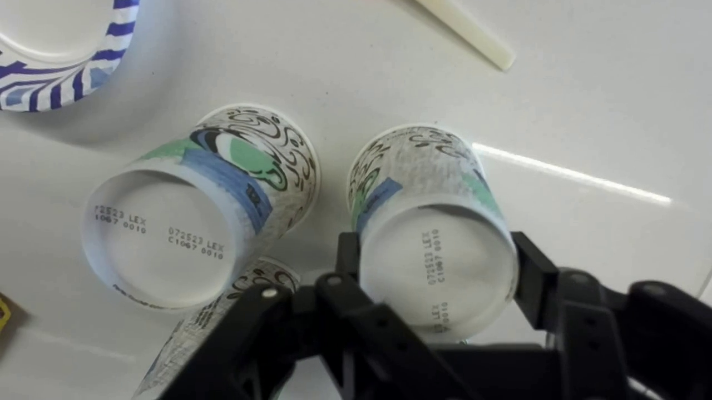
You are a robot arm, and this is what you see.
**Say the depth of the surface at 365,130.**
I'd say 0.249 metres.

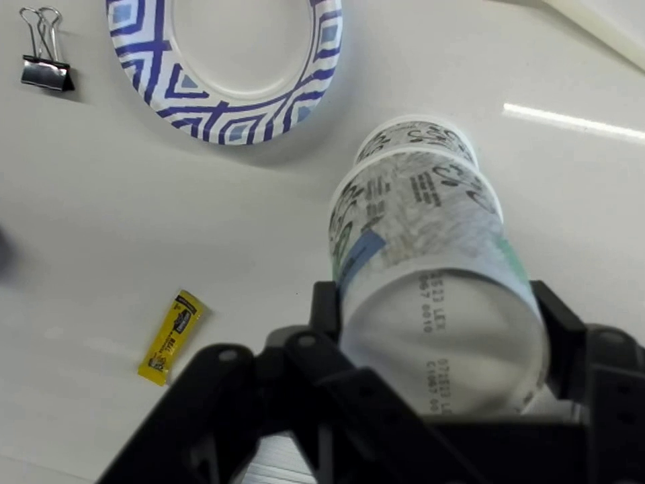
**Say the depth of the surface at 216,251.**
I'd say 0.412 metres.

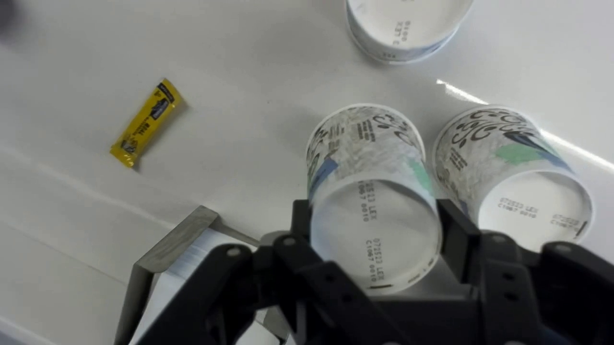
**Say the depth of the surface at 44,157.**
I'd say 0.404 metres.

